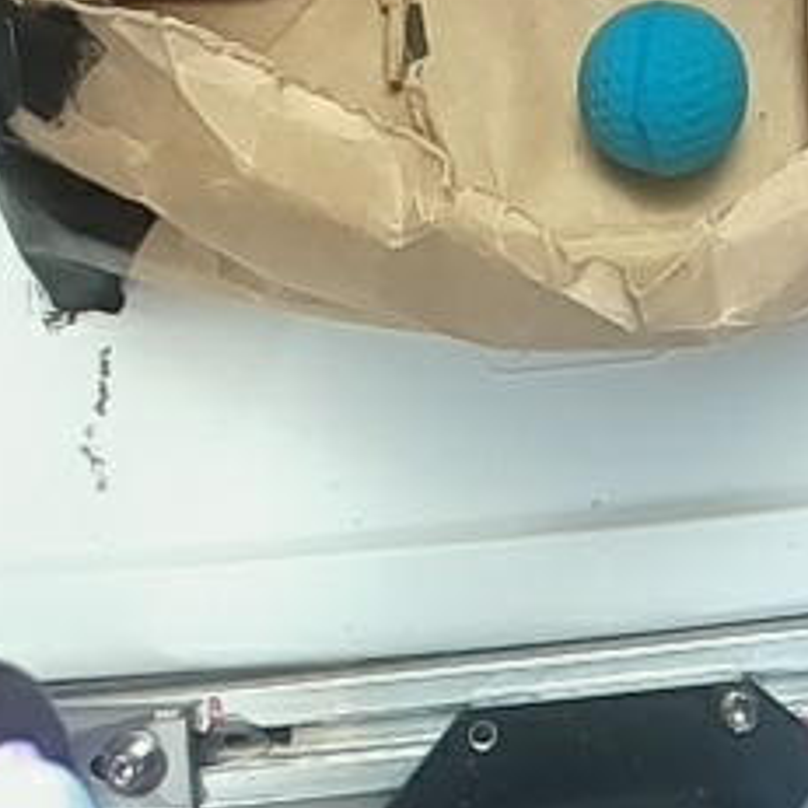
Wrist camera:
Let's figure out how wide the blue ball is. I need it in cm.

Width-wise, the blue ball comes in at 3.9 cm.

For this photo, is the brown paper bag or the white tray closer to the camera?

Depth-wise, of the brown paper bag and the white tray, the nearer is the brown paper bag.

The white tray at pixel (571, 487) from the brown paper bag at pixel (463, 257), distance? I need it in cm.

The estimated distance from the brown paper bag to the white tray is 13.2 cm.

